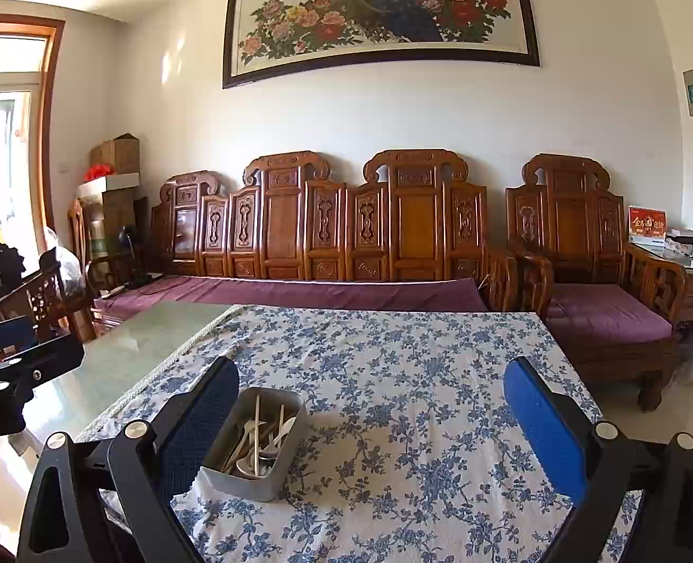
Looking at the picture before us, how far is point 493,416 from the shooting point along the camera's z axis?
51.1cm

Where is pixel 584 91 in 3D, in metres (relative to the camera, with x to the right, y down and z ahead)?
(1.253, -1.013, 1.182)

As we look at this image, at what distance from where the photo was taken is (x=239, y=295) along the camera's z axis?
59.77 inches

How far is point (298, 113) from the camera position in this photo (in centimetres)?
162.2

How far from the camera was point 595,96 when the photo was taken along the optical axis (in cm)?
116.8

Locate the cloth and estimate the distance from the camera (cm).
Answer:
(427, 390), 61.0 cm

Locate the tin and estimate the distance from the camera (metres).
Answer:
(254,475), 0.393 metres

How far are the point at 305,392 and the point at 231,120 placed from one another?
1.72m

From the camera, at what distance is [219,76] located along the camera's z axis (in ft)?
5.41

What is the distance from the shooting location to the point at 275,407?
1.872 ft

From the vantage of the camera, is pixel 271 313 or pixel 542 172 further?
pixel 542 172

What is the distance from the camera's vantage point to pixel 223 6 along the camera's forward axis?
148.0cm

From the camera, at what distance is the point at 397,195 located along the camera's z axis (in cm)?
156.6

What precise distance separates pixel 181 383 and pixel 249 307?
17.20 inches

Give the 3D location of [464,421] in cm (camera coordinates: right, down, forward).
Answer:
(20.3, 24.8, 51.2)

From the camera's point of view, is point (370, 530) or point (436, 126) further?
point (436, 126)

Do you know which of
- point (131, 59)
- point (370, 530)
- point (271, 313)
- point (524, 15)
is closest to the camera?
point (370, 530)

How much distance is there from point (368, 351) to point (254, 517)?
0.49 metres

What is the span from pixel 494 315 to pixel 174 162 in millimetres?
2092
